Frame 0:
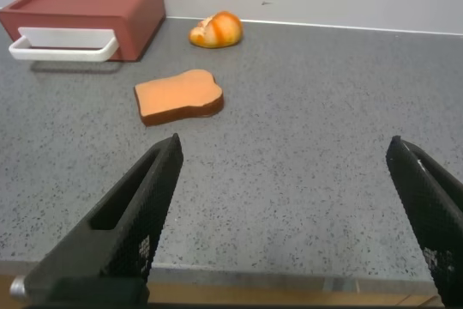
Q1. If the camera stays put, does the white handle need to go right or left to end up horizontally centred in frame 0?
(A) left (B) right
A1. B

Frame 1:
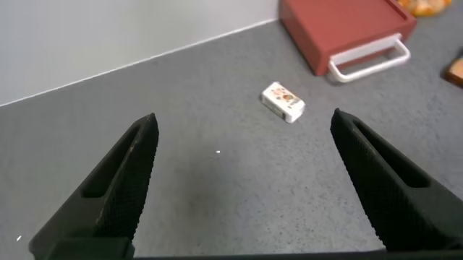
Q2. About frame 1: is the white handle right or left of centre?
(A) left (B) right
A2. B

